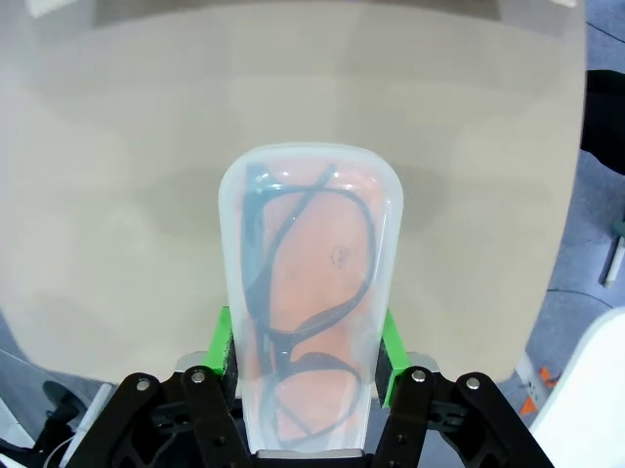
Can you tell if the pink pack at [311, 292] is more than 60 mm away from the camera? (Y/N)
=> Y
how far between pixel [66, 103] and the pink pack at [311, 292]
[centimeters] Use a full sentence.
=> Between pixel [66, 103] and the pink pack at [311, 292], the distance is 24.6 cm.
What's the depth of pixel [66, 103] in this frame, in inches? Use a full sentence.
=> The distance between the lens and pixel [66, 103] is 8.3 in.
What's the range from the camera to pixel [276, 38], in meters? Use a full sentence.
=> Along the camera's viewing axis, pixel [276, 38] is 0.197 m out.
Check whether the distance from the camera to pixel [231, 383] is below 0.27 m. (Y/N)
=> Y
